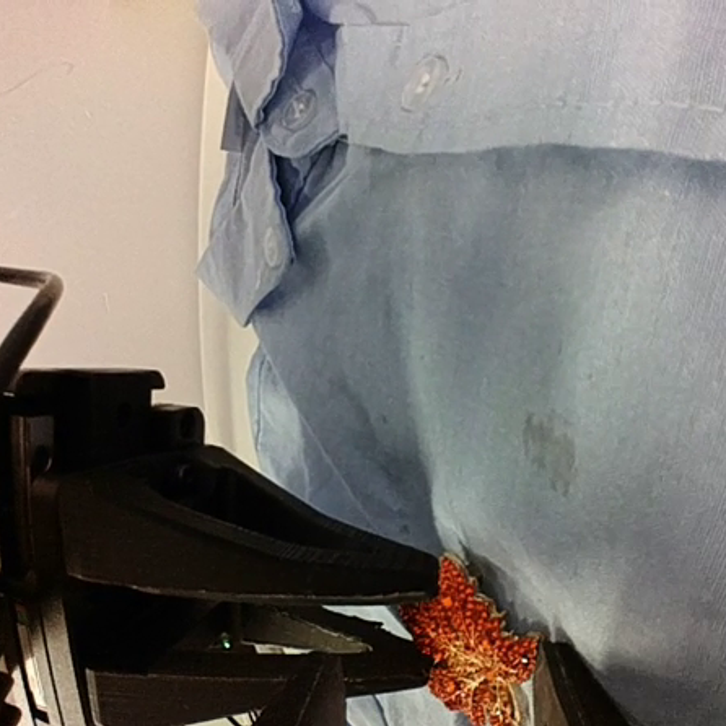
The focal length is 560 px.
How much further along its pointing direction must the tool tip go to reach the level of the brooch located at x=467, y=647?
0.3in or so.
